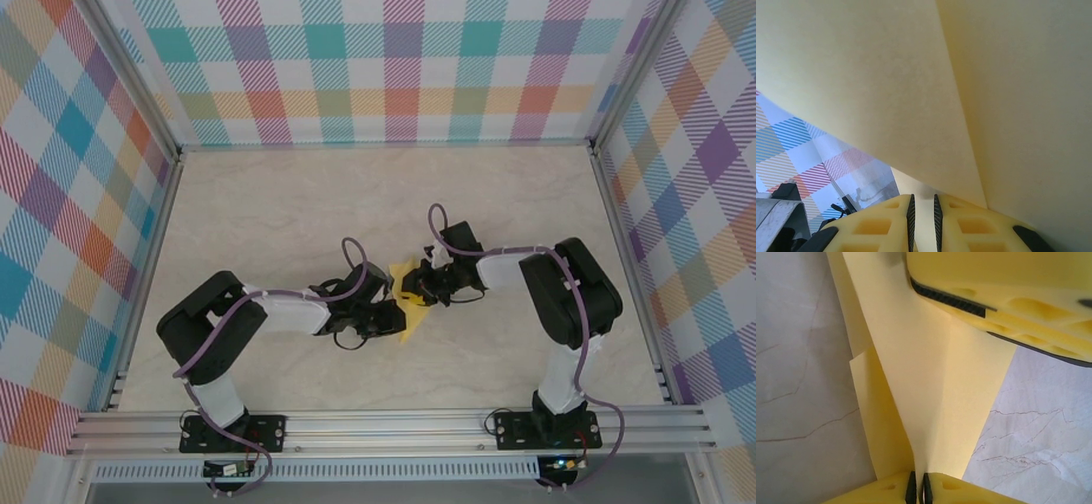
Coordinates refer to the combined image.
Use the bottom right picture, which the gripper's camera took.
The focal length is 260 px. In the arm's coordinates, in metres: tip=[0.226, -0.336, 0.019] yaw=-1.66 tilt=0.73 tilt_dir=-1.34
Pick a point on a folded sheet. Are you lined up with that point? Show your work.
Folded sheet: at (933, 394)
Spot straight below the gripper: (918, 485)
Offset right in the picture ≈ 0.008 m
Offset up in the picture ≈ 0.032 m
Picture right, in the arm's axes = (cos(yaw), sin(yaw)) = (cos(-1.66), sin(-1.66)) = (-0.089, -0.996)
Picture up, in the arm's axes = (-sin(yaw), cos(yaw)) = (0.996, -0.089)
Move = offset right · picture right + offset up · picture up = 0.008 · (-0.089, -0.996) + 0.032 · (0.996, -0.089) = (0.031, -0.011) m
New position = tip + move = (0.226, -0.336) + (0.031, -0.011) = (0.257, -0.347) m
Distance to move = √(0.031² + (-0.011)²) = 0.033 m
Lined up (within 0.02 m)? 0.033 ≥ 0.02, so no
